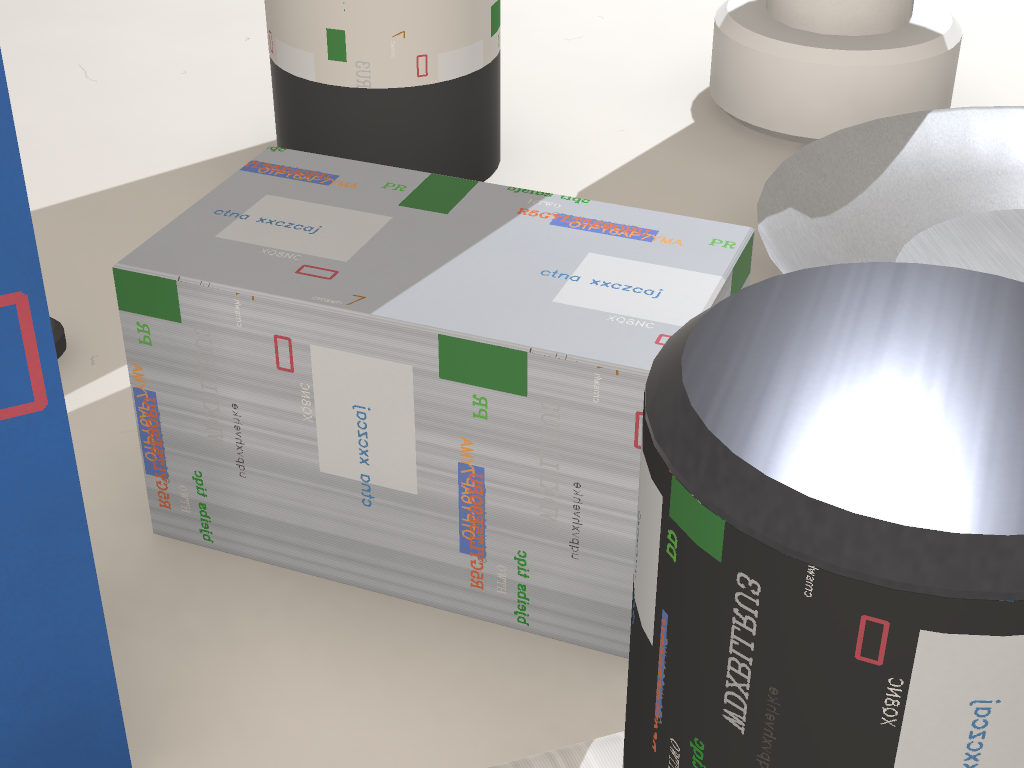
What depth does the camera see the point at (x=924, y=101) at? 53.1 centimetres
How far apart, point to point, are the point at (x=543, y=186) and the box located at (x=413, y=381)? 22.2 centimetres
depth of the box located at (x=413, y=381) 29.7 centimetres
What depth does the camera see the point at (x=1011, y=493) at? 15.7 centimetres
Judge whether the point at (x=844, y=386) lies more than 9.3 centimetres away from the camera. yep
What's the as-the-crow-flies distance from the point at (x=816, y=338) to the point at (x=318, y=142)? 32.8 centimetres
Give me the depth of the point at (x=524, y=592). 31.4 centimetres
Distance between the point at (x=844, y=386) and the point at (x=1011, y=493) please 2.4 centimetres
